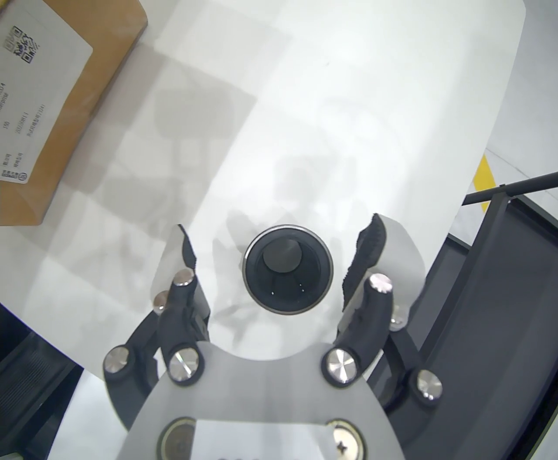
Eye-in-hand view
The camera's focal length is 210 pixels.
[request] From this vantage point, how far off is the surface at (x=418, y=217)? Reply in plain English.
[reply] In this image, the depth of the surface at (x=418, y=217) is roughly 18.0 centimeters.
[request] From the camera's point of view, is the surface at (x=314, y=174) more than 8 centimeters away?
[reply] yes
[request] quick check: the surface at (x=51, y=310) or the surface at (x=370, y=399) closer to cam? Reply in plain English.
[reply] In the depth comparison of the surface at (x=51, y=310) and the surface at (x=370, y=399), the closer one is the surface at (x=370, y=399).
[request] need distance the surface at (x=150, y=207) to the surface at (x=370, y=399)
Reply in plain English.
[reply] The real-world distance between the surface at (x=150, y=207) and the surface at (x=370, y=399) is approximately 20.4 centimeters.
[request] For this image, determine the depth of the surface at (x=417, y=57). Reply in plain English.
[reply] The depth of the surface at (x=417, y=57) is 18.3 centimeters.
